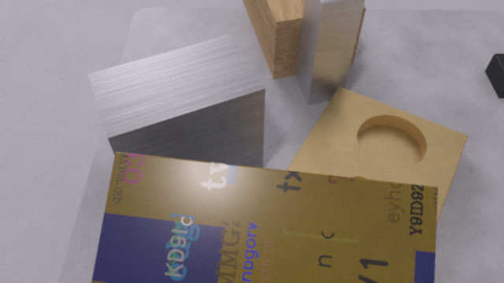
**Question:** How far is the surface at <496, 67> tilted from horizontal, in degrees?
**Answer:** 89 deg

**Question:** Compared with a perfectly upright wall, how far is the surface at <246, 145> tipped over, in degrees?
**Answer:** 0 deg

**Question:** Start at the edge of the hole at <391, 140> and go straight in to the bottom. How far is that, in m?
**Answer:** 0.009 meters

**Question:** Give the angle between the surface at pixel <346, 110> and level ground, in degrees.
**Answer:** 0 deg

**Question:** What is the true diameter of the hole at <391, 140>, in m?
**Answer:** 0.041 meters

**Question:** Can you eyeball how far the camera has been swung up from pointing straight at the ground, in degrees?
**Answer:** 38 deg

